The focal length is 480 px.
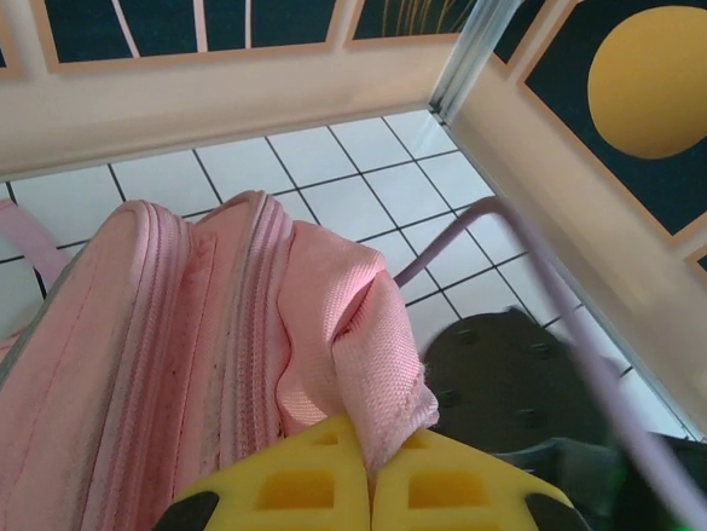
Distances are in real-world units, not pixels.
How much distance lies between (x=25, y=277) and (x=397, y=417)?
1.636 ft

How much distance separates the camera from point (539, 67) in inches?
27.54

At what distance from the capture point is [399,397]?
0.259 ft

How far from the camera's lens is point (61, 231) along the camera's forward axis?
0.494 meters

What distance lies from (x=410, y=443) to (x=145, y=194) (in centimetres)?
54.3

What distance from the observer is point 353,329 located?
0.304 feet

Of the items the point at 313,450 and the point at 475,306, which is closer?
the point at 313,450

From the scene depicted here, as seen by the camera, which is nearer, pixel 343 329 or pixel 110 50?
pixel 343 329

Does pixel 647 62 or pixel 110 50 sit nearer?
pixel 110 50

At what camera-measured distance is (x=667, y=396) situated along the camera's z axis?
24.31 inches

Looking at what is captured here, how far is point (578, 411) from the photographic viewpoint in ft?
0.497

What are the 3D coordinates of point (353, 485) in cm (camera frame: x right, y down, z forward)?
(0.0, 3.1, 6.7)

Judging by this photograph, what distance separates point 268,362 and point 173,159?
53.8cm

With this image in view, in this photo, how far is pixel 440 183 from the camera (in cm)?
71.0

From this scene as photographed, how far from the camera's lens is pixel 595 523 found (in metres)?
0.170

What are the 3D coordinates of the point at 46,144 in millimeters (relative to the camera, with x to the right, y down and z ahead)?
(-338, -133, 526)

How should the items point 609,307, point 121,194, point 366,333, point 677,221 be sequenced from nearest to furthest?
point 366,333
point 121,194
point 677,221
point 609,307

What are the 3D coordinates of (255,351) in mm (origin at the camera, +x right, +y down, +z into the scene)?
(-23, 20, 114)

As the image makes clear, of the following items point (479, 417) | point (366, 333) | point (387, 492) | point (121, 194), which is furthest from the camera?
point (121, 194)

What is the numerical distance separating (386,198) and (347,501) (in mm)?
609

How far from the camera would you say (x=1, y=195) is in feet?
1.632

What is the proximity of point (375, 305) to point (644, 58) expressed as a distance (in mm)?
663

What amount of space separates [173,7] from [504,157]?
54.0 cm
